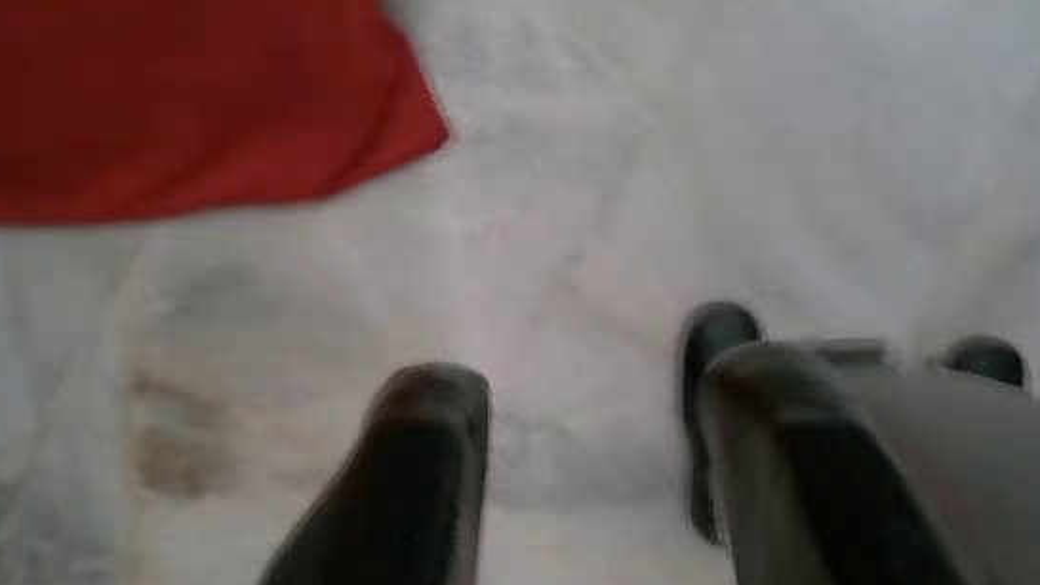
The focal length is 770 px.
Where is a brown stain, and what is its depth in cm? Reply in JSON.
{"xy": [183, 456], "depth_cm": 64.6}
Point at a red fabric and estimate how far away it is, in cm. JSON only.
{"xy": [260, 60], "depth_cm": 49.0}
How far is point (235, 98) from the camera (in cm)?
51.8
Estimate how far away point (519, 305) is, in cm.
62.4
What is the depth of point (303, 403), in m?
0.638
